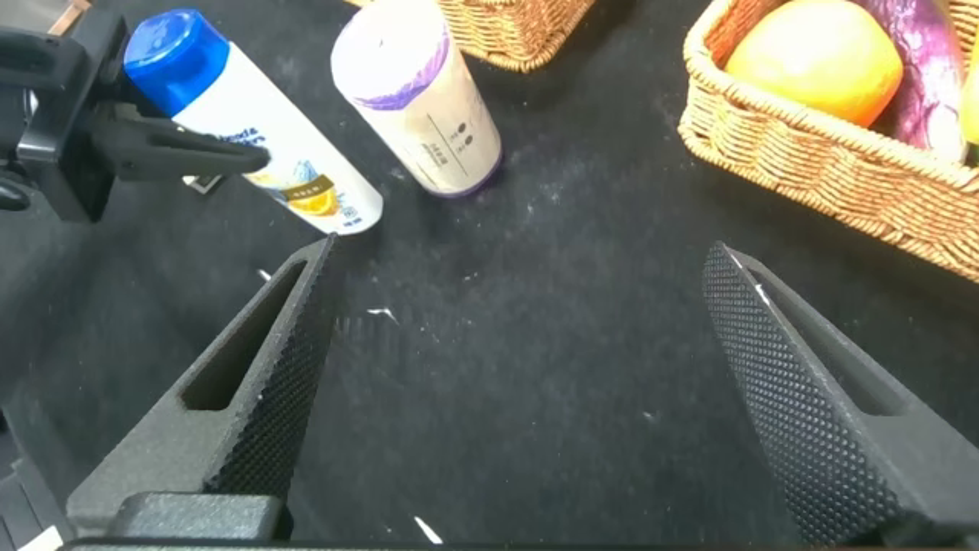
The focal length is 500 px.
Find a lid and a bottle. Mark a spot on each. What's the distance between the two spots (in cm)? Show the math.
Lid: at (392, 45), depth ≈ 24.5 cm
Bottle: at (403, 78), depth ≈ 23.9 cm
Offset across the image ≈ 2.0 cm
Depth offset = 24.5 - 23.9 = 0.6 cm
Straight-line distance = √(offset across the image² + depth offset²) = √(2.0² + 0.6²) = 2.1 cm
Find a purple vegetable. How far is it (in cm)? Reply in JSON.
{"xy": [929, 129], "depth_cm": 22.9}
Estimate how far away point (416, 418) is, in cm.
29.7
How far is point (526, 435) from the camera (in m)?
0.27
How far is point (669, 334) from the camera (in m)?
0.27
